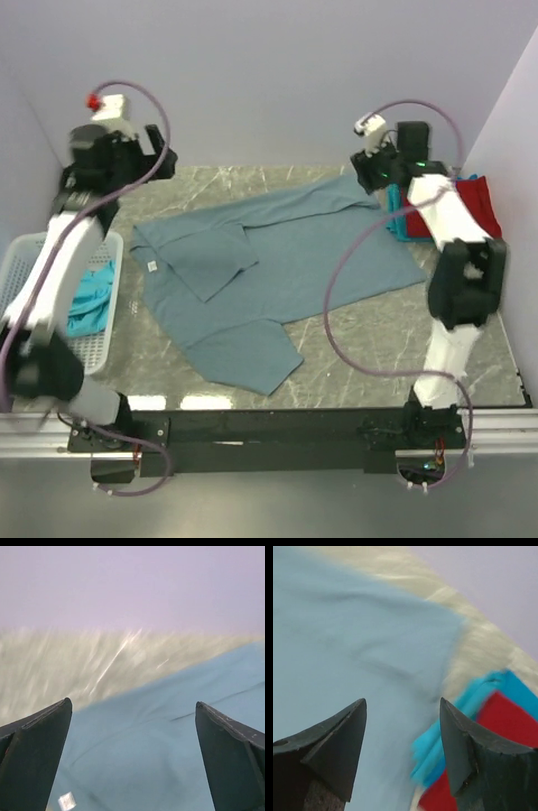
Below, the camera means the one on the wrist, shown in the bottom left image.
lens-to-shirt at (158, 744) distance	45.0 centimeters
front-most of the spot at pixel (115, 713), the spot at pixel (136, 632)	The spot at pixel (115, 713)
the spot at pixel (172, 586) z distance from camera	44.4 centimeters
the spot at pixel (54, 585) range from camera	40.1 centimeters
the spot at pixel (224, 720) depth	10.5 centimeters
